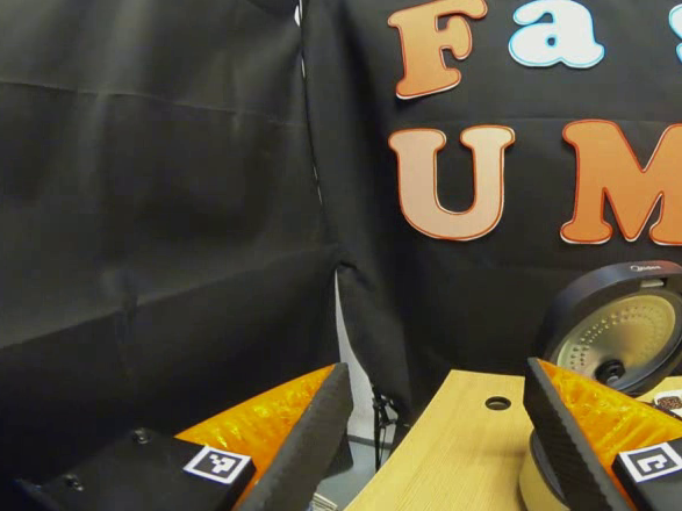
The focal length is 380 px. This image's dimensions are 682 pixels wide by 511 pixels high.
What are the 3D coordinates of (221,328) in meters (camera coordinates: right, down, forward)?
(-0.261, 0.178, 0.758)

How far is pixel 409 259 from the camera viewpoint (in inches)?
40.98

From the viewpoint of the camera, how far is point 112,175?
21.77 inches

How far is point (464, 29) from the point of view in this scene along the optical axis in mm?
751

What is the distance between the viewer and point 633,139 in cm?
58.3

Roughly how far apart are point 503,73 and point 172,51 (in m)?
0.773

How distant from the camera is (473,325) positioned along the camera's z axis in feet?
3.108

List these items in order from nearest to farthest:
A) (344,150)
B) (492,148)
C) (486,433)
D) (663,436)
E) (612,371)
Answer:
(663,436) → (612,371) → (486,433) → (492,148) → (344,150)

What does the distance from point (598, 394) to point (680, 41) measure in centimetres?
96.5

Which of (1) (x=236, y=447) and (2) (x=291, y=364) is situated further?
(2) (x=291, y=364)

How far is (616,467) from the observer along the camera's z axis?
0.060 m

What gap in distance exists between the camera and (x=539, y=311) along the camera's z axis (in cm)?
81.2

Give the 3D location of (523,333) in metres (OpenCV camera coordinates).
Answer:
(0.452, 0.243, 0.852)

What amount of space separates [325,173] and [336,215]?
14.4cm

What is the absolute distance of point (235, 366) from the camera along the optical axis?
77.9 centimetres

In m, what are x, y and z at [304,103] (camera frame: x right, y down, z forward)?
(-0.131, -0.519, 1.058)

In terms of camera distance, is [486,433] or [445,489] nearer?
[445,489]

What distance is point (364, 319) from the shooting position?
1.149 metres

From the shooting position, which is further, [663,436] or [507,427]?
[507,427]

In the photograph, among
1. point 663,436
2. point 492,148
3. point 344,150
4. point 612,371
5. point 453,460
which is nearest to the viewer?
point 663,436

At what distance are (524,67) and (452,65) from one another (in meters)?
0.190

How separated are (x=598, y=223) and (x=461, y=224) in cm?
33.8

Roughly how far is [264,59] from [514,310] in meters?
1.015
